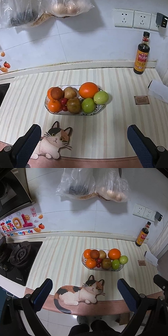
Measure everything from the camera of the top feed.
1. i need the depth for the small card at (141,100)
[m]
0.460
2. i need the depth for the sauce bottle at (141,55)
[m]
0.473
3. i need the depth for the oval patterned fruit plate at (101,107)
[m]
0.434
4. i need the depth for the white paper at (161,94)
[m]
0.446
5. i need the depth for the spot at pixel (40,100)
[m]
0.531
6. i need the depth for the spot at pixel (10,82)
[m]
0.670
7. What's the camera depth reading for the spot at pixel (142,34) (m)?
0.452
